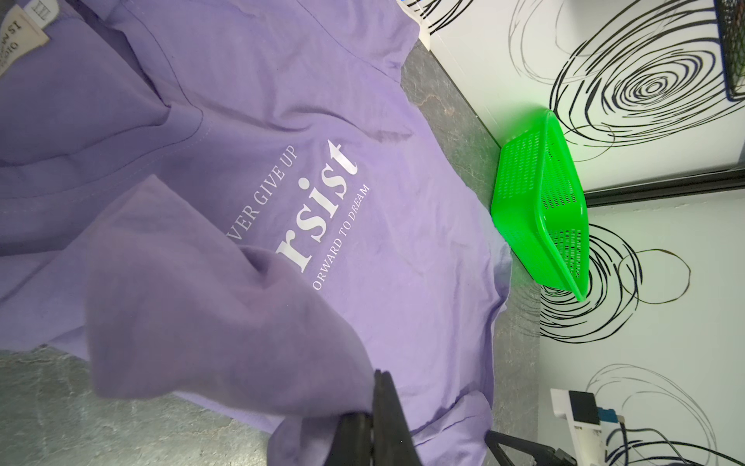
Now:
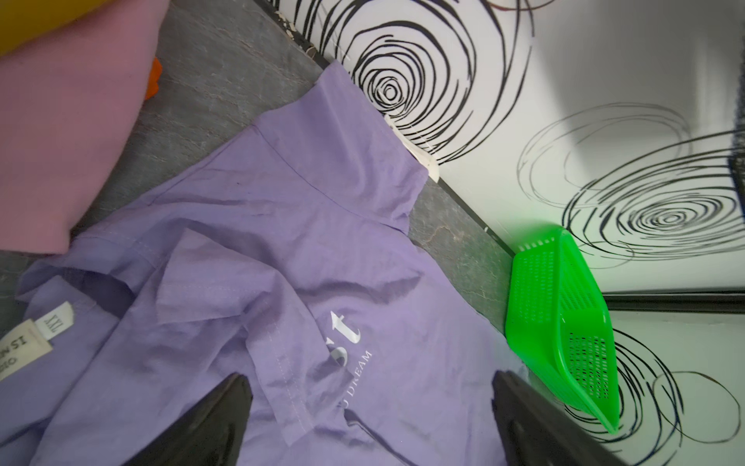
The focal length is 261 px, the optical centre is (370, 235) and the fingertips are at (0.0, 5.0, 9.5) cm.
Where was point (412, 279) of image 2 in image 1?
[404, 134]
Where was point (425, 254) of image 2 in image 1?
[417, 111]
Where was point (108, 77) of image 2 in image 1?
out of view
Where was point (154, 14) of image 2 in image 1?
out of view
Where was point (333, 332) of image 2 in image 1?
[331, 161]
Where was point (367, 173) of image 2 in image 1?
[357, 12]
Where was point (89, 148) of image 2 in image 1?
out of view
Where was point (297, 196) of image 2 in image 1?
[287, 11]
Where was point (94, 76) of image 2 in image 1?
out of view
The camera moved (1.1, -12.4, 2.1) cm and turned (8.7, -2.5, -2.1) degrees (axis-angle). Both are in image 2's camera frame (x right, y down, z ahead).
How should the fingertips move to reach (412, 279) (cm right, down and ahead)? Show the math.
In image 1: (404, 134)
Lens distortion: small, but non-square pixels can throw off triangulation
Estimated depth ≈ 34.5 cm
Right of the camera ≈ 5.6 cm
Down from the camera ≈ 5.4 cm
Offset = (right, down, depth) − fingertips = (5.6, 5.4, 34.5) − (0.0, 5.0, 9.5) = (5.6, 0.4, 25.0) cm
If I closed now, would that point be between the fingertips? no
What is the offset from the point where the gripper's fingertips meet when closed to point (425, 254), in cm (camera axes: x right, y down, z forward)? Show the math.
In image 1: (417, 111)
Lens distortion: small, but non-square pixels can throw off triangulation
Estimated depth ≈ 35.2 cm
Right of the camera ≈ 7.5 cm
Down from the camera ≈ 2.4 cm
Offset = (right, down, depth) − fingertips = (7.5, 2.4, 35.2) − (0.0, 5.0, 9.5) = (7.5, -2.6, 25.7) cm
If I closed now, would that point be between the fingertips? no
